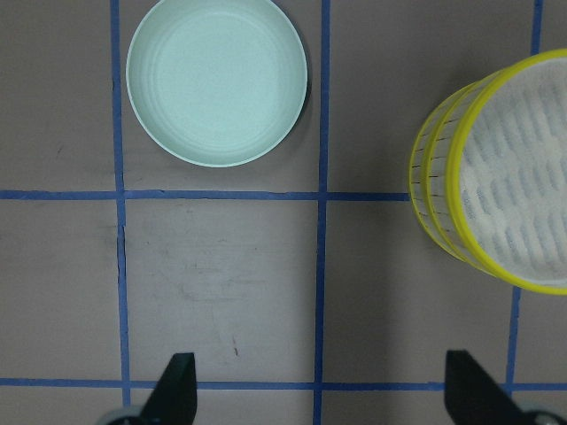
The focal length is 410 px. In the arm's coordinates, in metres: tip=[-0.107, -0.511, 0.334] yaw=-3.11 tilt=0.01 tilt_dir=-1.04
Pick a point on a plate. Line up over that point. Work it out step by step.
Plate: at (217, 66)
Spot straight below the gripper: (298, 235)
Offset right in the image ≈ -0.091 m
Offset up in the image ≈ 0.198 m
Image right, in the arm's axes = (cos(yaw), sin(yaw)) = (cos(-3.11), sin(-3.11)) = (-1.000, -0.032)
Image up, in the arm's axes = (-sin(yaw), cos(yaw)) = (0.032, -1.000)
Move = offset right * image right + offset up * image up = -0.091 * (-1.000, -0.032) + 0.198 * (0.032, -1.000) = (0.097, -0.195) m
Target = tip + move = (-0.107, -0.511) + (0.097, -0.195) = (-0.010, -0.706) m
Distance to move = sqrt(0.097^2 + (-0.195)^2) = 0.218 m
Lined up already (within 0.02 m)? 0.218 >= 0.02, so no
